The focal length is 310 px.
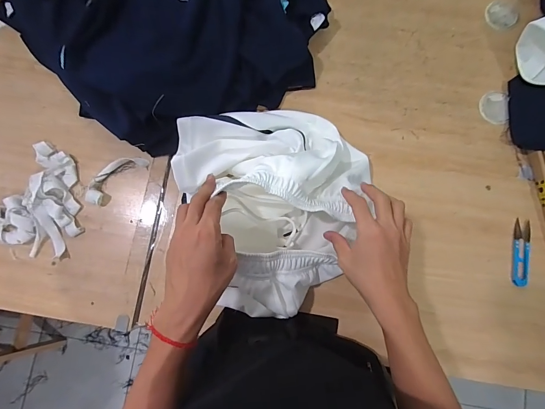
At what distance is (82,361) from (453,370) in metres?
1.423

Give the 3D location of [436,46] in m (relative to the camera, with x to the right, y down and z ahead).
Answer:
(0.329, -0.317, 0.618)

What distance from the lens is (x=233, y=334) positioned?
1.548 feet

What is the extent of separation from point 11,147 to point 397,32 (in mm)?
791

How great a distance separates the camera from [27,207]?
531 millimetres

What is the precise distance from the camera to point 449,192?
1.867 feet

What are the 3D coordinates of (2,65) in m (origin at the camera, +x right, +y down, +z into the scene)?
(-0.532, -0.274, 0.606)

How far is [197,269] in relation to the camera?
1.136ft

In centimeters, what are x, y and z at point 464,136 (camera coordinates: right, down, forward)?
(36.9, -13.1, 59.1)

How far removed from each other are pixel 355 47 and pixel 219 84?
11.68 inches

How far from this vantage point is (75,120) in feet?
1.936

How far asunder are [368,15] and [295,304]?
0.583 m

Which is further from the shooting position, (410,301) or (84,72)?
(84,72)

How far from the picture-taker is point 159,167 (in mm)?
576

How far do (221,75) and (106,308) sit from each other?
1.471ft

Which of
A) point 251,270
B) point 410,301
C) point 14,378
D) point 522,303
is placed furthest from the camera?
point 14,378

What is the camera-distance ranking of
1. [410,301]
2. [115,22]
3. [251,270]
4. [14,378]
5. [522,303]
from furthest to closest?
[14,378], [522,303], [115,22], [251,270], [410,301]

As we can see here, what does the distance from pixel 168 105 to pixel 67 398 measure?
1461mm

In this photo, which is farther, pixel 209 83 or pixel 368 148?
pixel 368 148

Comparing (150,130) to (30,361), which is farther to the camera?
(30,361)

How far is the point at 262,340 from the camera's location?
446mm

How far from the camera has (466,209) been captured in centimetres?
56.5

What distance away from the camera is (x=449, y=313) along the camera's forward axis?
536mm
